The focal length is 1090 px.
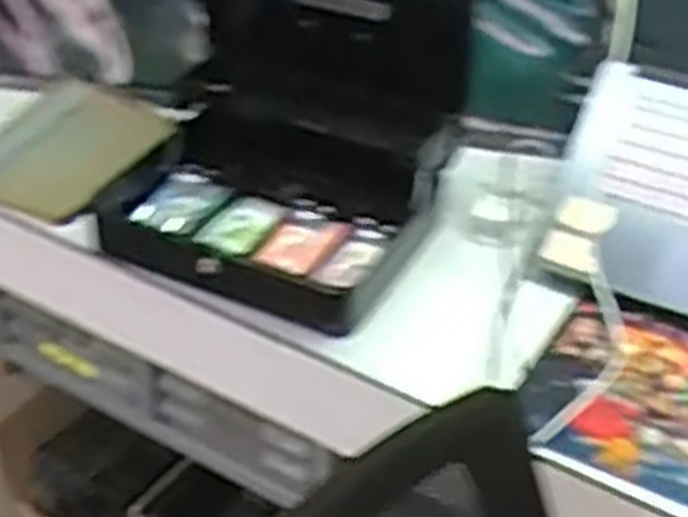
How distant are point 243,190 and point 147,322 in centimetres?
17.9

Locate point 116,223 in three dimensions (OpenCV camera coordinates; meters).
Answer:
(-0.234, -0.036, 1.121)

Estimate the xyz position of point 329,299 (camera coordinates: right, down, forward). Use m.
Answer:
(-0.013, 0.038, 1.006)

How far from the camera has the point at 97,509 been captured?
1692mm

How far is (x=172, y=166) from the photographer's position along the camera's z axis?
1.139 m

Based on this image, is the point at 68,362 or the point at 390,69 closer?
the point at 390,69

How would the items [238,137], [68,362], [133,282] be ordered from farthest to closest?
1. [68,362]
2. [238,137]
3. [133,282]

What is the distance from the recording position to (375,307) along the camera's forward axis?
1023 mm

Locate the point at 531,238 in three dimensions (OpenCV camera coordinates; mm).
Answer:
(183, -20, 1069)

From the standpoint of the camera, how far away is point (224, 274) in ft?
3.301

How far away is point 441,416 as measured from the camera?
1.990 ft

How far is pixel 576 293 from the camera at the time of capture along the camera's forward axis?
1.055 metres

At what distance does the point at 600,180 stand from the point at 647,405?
0.236 m

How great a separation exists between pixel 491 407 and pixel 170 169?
601 millimetres

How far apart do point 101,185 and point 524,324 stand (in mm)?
444

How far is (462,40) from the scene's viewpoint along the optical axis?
1115 millimetres

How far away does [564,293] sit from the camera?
3.489ft

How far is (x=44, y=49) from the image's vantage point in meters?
1.253

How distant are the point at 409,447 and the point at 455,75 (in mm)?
639

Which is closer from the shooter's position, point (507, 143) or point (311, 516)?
point (311, 516)

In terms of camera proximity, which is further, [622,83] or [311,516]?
[622,83]

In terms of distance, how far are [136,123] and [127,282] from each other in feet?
0.681

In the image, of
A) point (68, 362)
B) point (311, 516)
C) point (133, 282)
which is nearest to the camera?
point (311, 516)
